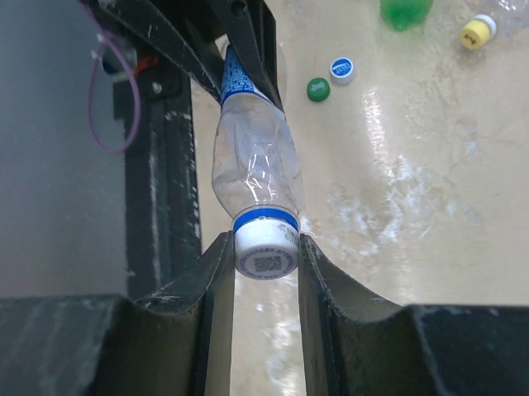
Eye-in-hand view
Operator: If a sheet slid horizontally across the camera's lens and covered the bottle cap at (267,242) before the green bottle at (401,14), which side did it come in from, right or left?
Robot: left
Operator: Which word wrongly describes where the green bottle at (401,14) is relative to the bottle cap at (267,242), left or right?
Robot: left
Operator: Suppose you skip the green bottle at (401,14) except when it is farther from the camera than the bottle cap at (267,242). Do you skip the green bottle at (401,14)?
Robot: no
